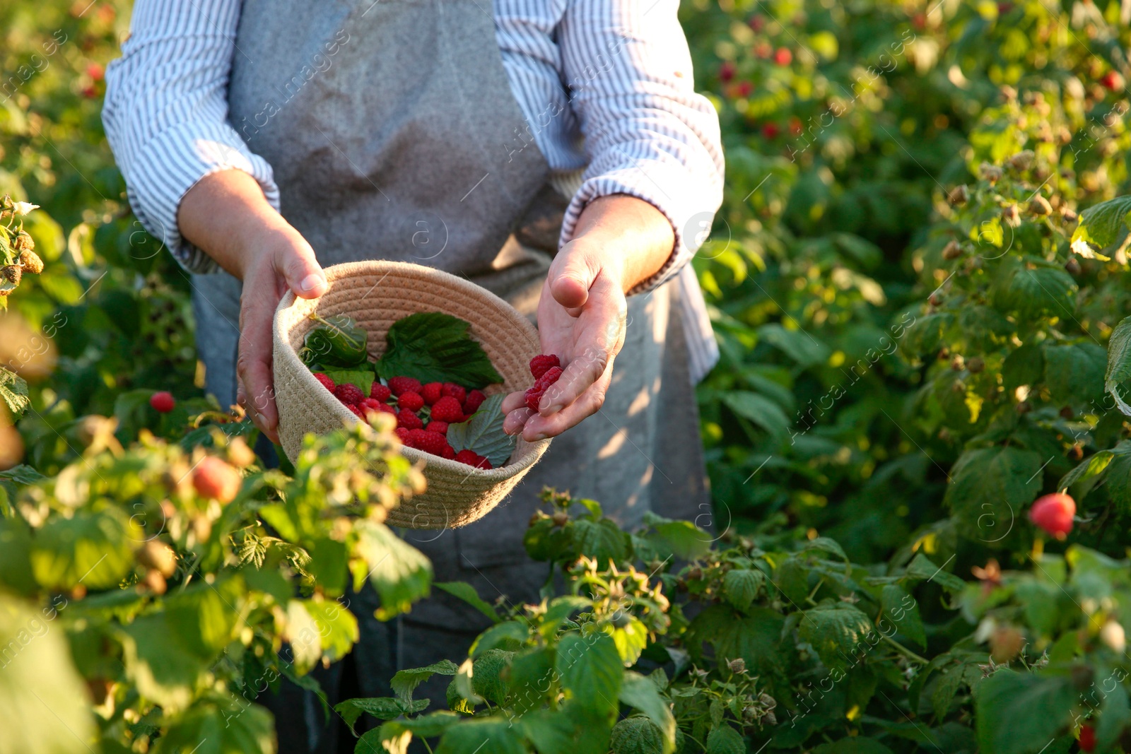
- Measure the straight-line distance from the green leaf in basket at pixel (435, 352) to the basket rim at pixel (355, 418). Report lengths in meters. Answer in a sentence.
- The estimated distance from the basket rim at pixel (355, 418) to the green leaf in basket at pixel (435, 352) is 0.23 meters.
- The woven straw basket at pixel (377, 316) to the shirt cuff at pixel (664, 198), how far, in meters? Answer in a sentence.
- The shirt cuff at pixel (664, 198) lies at a distance from the woven straw basket at pixel (377, 316) of about 0.25 meters.
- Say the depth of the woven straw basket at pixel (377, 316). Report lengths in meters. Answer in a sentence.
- The photo places the woven straw basket at pixel (377, 316) at a depth of 1.23 meters.
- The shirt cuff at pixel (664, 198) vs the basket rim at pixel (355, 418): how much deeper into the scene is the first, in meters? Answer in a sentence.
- The offset in depth of the shirt cuff at pixel (664, 198) relative to the basket rim at pixel (355, 418) is 0.21 meters.
